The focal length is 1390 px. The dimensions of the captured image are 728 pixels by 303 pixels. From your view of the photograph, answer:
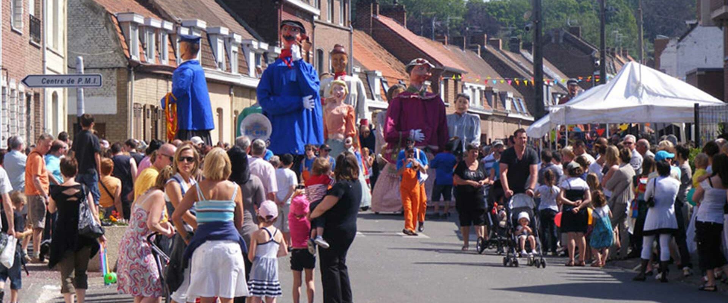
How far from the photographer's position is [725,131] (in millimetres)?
20156

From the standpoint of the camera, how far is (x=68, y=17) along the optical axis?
133 feet

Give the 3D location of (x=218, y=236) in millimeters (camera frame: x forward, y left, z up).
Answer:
(10156, 1060, -621)

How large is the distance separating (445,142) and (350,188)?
12.9 m

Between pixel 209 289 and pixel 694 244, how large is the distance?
8.70m

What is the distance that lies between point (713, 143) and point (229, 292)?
7.21 m

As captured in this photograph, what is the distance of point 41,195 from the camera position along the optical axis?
17266 mm

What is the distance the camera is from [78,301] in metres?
12.5

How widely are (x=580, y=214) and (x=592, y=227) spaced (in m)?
0.30

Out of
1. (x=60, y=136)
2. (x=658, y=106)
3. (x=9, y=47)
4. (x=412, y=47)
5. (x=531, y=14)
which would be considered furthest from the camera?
(x=412, y=47)

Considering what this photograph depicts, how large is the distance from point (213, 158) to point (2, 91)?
18271 millimetres

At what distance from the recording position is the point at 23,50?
2964cm

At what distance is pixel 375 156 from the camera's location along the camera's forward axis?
1124 inches

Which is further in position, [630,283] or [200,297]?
[630,283]

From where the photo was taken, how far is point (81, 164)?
709 inches

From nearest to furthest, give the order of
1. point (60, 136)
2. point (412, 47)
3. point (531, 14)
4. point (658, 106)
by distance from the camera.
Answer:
1. point (60, 136)
2. point (658, 106)
3. point (531, 14)
4. point (412, 47)

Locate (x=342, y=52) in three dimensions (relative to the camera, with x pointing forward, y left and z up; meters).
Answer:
(20.70, 0.32, 1.48)

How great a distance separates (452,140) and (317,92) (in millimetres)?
8290

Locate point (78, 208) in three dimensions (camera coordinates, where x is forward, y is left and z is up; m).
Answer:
(12.49, 2.56, -0.52)

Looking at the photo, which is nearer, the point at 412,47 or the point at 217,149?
the point at 217,149

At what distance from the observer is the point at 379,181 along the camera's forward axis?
2469 cm

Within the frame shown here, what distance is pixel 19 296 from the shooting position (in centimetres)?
1398

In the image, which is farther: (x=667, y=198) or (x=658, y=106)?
(x=658, y=106)
